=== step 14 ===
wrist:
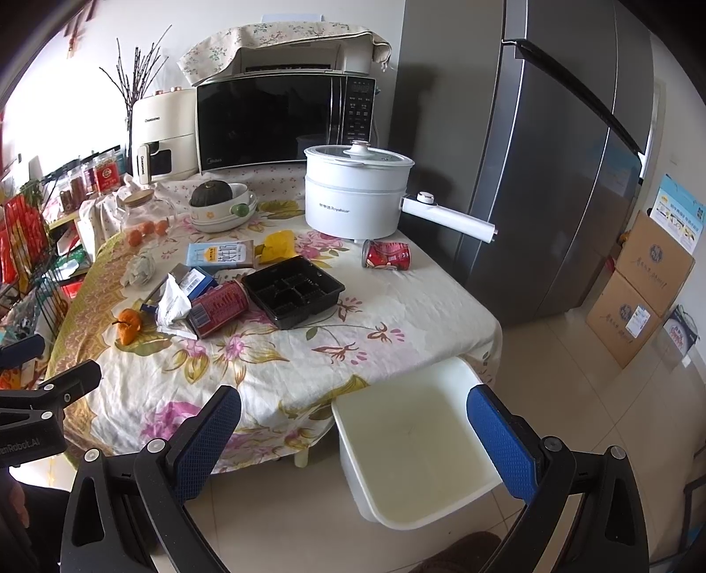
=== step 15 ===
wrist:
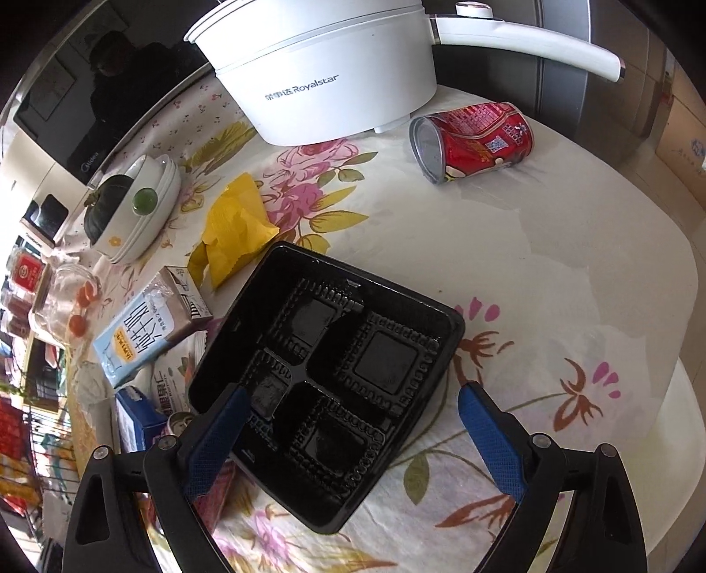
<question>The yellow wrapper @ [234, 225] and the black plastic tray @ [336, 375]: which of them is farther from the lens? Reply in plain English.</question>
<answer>Farther: the yellow wrapper</answer>
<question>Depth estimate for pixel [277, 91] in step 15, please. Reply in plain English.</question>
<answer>Close to 16.3 centimetres.</answer>
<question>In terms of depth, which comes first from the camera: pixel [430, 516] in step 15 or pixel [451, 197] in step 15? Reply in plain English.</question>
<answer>Looks like pixel [430, 516] in step 15.</answer>
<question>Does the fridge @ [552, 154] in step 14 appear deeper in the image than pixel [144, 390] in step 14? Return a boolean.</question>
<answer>true</answer>
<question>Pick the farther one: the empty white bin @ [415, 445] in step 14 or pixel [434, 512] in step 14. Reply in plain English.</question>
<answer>The empty white bin @ [415, 445] in step 14, by depth.</answer>
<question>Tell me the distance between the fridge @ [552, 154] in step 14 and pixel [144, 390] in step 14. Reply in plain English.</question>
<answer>They're about 85.0 centimetres apart.</answer>
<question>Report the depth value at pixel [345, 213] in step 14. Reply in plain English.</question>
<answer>Maybe 50.5 centimetres.</answer>
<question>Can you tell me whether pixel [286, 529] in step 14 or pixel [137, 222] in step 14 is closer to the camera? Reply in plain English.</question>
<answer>Pixel [286, 529] in step 14 is closest.</answer>
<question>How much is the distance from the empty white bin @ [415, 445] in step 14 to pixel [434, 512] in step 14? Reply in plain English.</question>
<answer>Just about 23.4 centimetres.</answer>
